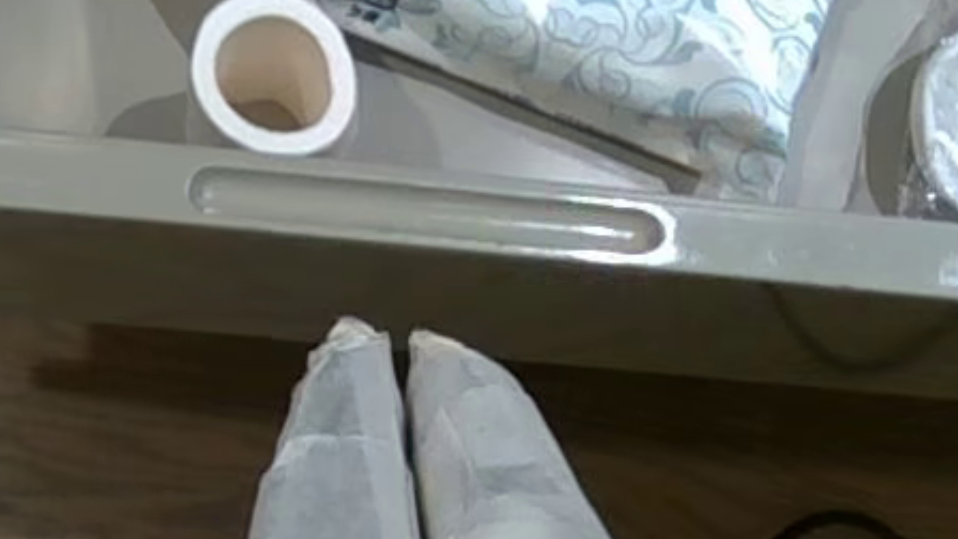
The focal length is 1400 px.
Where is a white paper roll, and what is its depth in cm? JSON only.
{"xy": [266, 67], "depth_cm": 48.6}
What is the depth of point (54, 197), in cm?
35.2
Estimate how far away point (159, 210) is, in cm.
35.3
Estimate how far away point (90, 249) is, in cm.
40.9
